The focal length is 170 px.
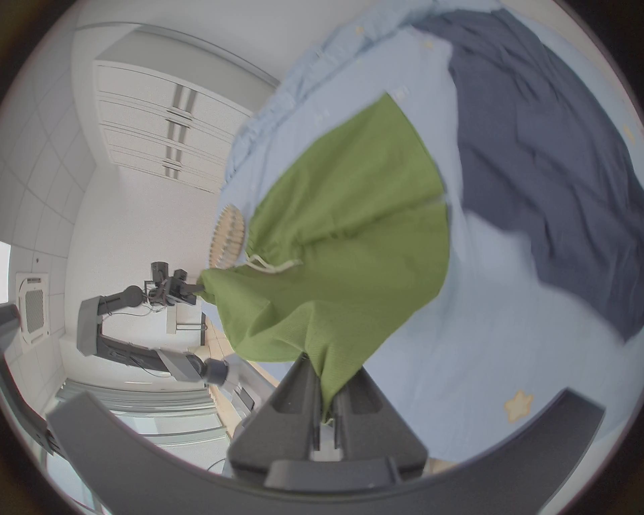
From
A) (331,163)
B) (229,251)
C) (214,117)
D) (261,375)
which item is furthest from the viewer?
(214,117)

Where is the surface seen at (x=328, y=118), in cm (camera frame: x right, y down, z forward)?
(1.8, -35.9, 37.2)

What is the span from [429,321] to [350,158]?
0.285 metres

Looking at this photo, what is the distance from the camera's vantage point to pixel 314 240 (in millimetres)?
301

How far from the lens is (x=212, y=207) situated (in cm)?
248.6

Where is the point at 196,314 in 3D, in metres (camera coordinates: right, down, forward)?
(-2.480, 1.112, 2.897)

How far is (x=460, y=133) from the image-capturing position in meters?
0.150

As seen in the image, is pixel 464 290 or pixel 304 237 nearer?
pixel 464 290

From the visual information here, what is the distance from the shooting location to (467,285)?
0.483 ft

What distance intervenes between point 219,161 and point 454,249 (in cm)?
217.5

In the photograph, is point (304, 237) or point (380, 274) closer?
point (380, 274)

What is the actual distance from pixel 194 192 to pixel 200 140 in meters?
1.210

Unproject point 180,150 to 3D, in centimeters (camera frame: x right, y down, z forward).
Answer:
(-147.1, -112.9, 131.9)

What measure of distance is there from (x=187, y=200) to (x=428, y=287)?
3064 millimetres

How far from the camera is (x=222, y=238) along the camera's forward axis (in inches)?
28.83

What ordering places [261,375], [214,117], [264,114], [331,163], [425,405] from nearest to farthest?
1. [425,405]
2. [331,163]
3. [261,375]
4. [264,114]
5. [214,117]

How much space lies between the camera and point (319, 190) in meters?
0.315

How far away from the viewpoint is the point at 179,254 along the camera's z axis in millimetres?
2451

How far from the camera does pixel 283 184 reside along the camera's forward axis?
37.1 centimetres

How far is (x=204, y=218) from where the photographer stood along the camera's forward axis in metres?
2.484

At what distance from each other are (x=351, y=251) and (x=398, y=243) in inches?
2.74

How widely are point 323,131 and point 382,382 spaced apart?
0.517 m

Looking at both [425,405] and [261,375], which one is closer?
[425,405]
